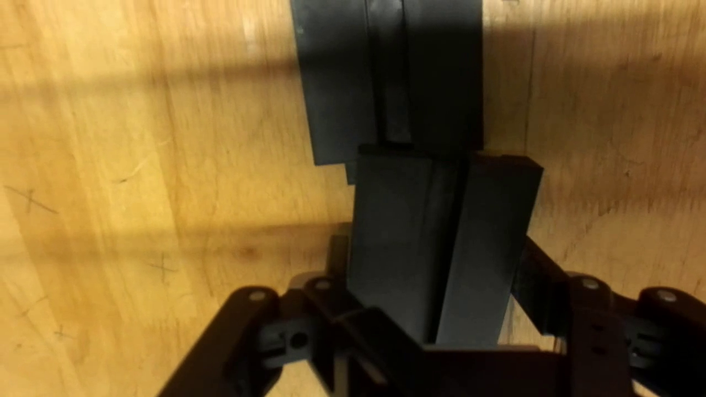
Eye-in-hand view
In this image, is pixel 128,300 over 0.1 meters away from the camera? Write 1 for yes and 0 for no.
1
